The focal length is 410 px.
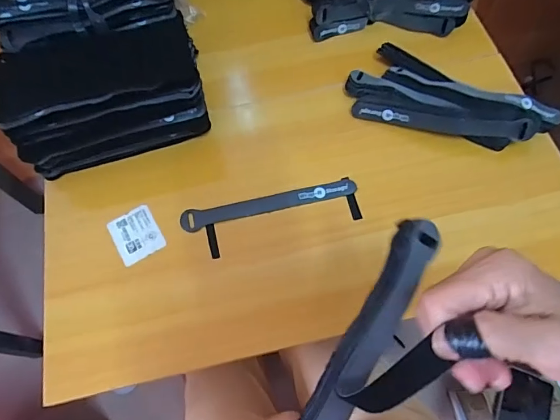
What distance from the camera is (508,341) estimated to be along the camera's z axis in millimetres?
186

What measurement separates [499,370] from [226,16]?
1.842 feet

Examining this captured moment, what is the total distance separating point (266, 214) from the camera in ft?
1.53

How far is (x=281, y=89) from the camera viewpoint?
544mm

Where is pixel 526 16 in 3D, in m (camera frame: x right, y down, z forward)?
(0.735, -0.578, 1.244)

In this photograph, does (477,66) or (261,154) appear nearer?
(261,154)

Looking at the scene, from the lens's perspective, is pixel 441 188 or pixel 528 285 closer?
pixel 528 285

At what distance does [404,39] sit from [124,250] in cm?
49.4

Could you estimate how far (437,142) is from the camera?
0.50 metres

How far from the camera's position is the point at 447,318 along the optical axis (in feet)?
0.68

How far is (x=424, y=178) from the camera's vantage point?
0.48 meters

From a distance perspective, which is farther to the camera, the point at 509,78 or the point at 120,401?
the point at 120,401

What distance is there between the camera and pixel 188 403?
49.4 cm

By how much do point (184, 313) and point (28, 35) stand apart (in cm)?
36.6

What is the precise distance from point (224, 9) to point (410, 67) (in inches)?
11.11

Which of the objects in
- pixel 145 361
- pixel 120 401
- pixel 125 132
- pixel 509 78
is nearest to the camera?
pixel 145 361

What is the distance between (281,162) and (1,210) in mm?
903

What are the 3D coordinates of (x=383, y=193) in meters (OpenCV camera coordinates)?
(0.118, -0.019, 0.471)

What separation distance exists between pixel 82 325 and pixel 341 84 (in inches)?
16.30

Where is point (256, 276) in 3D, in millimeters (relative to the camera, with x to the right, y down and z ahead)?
(-26, 71, 438)

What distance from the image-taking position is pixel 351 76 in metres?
0.51

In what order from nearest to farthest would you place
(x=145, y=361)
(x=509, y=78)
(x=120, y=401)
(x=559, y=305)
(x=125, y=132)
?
(x=559, y=305)
(x=145, y=361)
(x=125, y=132)
(x=509, y=78)
(x=120, y=401)

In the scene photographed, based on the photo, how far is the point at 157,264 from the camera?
1.458ft
